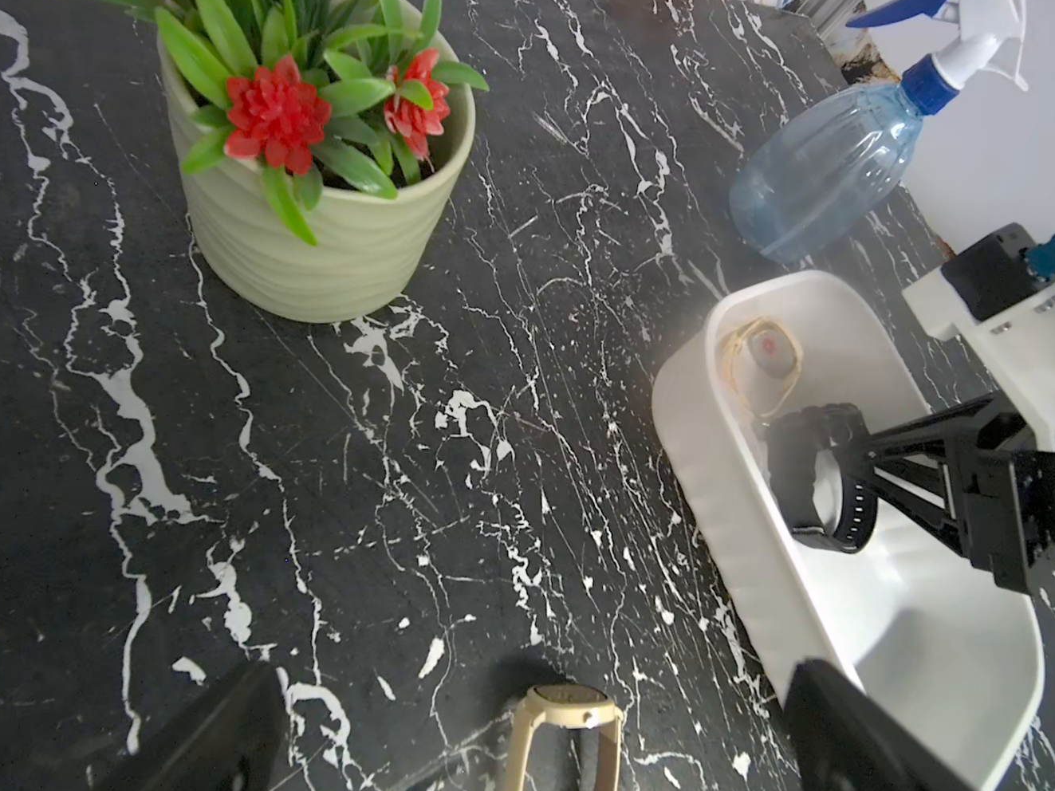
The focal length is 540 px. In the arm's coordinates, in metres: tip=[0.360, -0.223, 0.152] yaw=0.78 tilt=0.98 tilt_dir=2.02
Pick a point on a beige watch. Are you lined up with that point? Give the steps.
Beige watch: pixel (577, 707)
Going straight down, the gripper lands at: (384, 669)
Offset right in the picture ≈ 0.069 m
Offset up in the picture ≈ -0.012 m
Picture right, in the arm's axes = (cos(yaw), sin(yaw)) = (cos(0.78), sin(0.78)) = (0.711, 0.703)
Picture up, in the arm's axes = (-sin(yaw), cos(yaw)) = (-0.703, 0.711)
Move = offset right × picture right + offset up × picture up = 0.069 × (0.711, 0.703) + (-0.012) × (-0.703, 0.711) = (0.057, 0.040) m
New position = tip + move = (0.360, -0.223) + (0.057, 0.040) = (0.417, -0.183) m
Distance to move = √(0.057² + 0.040²) = 0.070 m
Lined up (within 0.02 m)? 0.070 ≥ 0.02, so no
